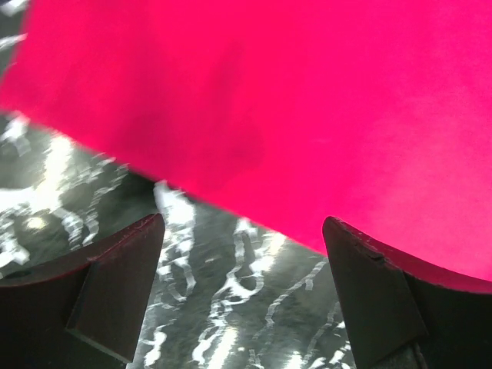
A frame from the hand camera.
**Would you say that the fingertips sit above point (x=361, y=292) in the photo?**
yes

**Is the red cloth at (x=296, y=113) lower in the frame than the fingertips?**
no

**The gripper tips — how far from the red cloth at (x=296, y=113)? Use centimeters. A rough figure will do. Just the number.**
8

